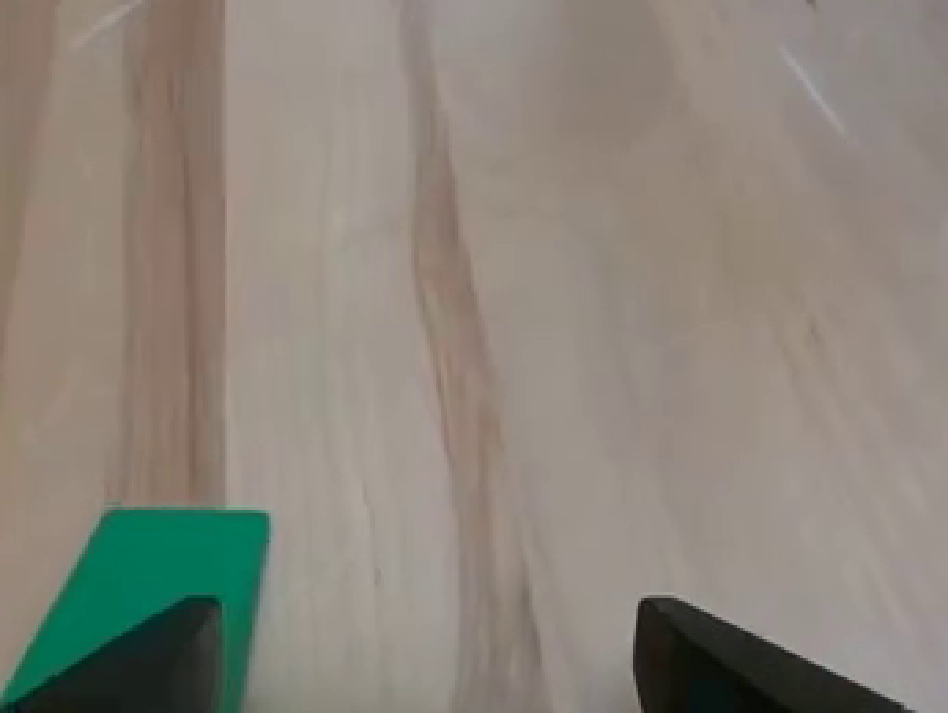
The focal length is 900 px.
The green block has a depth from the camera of 144 mm.
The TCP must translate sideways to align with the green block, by 39 mm left.
